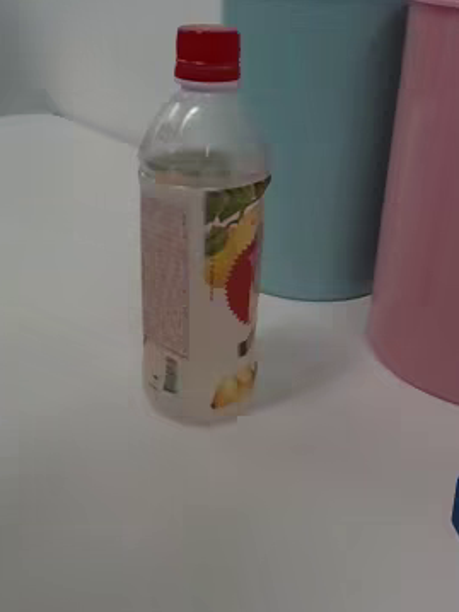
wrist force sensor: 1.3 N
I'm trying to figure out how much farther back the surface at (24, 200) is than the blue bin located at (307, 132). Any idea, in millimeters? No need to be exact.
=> 236 mm.
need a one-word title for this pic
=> Tabletop
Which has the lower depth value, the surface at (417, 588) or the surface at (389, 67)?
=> The surface at (417, 588).
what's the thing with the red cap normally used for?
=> It's normally used to hold a drink.
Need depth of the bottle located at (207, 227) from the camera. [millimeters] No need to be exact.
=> 326 mm.
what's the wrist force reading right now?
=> The wrist force sensor reads 1.3 N.
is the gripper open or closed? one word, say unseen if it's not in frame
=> Unseen
